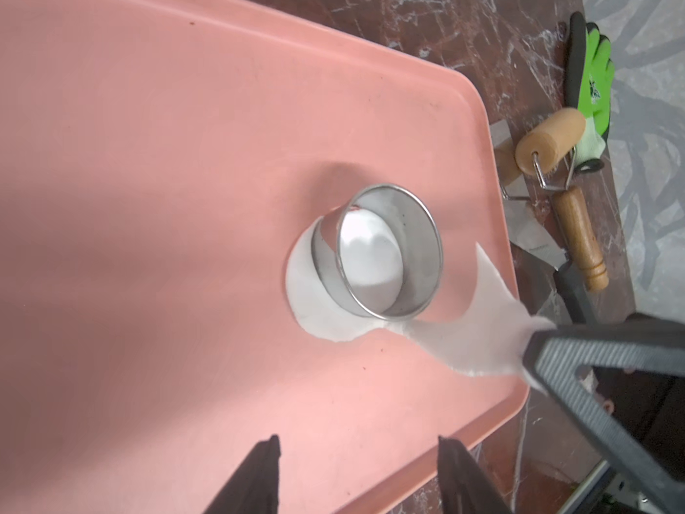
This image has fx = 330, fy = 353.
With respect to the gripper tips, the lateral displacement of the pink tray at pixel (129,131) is 9.9 centimeters left.
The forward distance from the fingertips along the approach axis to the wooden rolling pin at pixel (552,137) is 26.3 centimeters.
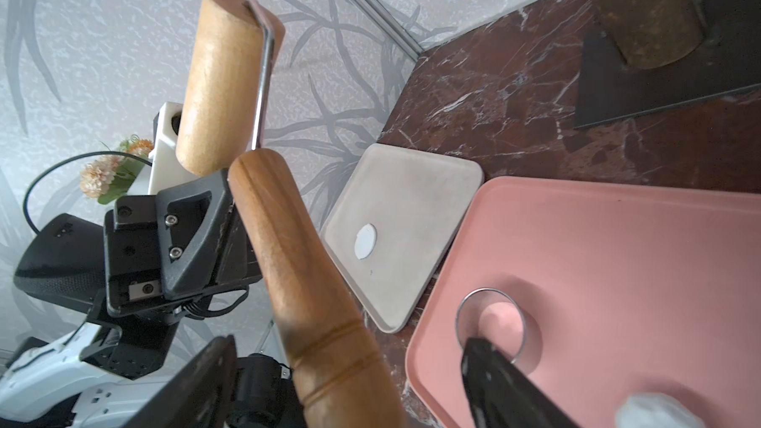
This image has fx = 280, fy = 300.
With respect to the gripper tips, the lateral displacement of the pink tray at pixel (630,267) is 23.5 centimeters right.
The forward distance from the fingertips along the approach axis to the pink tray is 12.3 centimeters.
